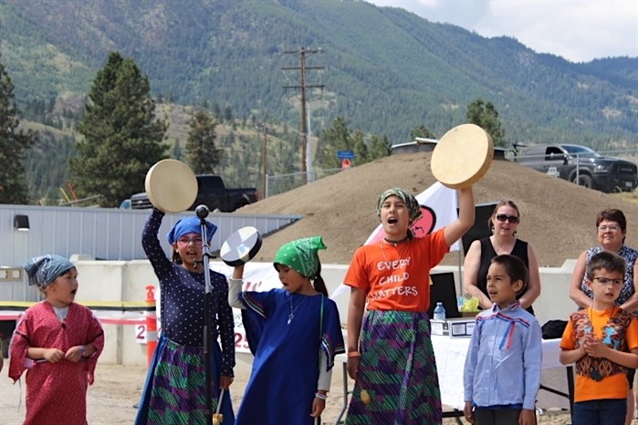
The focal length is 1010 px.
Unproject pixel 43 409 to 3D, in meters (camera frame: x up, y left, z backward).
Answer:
(-1.19, 1.66, -6.08)

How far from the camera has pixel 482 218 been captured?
1166cm

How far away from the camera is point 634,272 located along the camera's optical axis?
22.7 ft

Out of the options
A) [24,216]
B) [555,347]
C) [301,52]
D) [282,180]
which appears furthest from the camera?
[301,52]

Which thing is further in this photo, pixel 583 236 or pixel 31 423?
pixel 583 236

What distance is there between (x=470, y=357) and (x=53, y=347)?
8.26ft

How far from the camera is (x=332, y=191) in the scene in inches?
1021

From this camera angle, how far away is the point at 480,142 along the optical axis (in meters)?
5.71

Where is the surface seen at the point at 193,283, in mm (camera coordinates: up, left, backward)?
(-433, 771, -6168)

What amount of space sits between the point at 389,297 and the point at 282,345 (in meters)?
0.68

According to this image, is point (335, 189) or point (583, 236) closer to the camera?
point (583, 236)

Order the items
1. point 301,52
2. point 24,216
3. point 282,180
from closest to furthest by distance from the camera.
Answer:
point 24,216 < point 282,180 < point 301,52

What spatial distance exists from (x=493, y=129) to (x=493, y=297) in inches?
2231

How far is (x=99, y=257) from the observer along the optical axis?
20.5 metres

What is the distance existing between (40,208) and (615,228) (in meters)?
14.5

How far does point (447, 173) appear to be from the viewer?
573 centimetres

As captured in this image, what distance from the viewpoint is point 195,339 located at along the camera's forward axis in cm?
609

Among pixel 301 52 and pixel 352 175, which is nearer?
pixel 352 175

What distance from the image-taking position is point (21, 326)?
6.12 metres

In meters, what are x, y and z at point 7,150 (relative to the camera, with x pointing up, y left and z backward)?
(3.27, 16.27, -52.69)

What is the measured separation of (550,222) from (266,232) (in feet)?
22.0

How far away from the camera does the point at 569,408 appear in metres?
8.70

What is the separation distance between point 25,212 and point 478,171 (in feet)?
49.3
